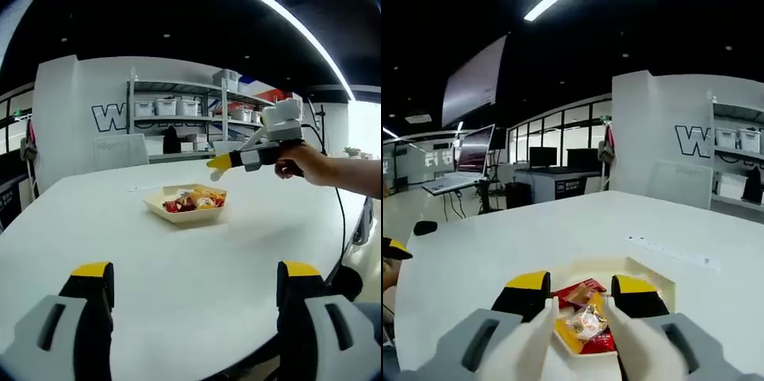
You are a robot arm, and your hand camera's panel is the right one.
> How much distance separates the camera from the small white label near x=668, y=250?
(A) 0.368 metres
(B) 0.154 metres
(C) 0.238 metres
A
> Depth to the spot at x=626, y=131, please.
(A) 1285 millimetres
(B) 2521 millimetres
B
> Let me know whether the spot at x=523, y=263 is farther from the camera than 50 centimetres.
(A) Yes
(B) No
B
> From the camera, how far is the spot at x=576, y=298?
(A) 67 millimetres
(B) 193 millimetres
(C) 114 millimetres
B
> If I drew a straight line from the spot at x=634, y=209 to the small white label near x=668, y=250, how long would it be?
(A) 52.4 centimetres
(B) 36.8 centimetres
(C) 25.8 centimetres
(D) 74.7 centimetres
B
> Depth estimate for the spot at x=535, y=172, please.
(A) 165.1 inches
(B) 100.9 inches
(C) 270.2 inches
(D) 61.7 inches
B
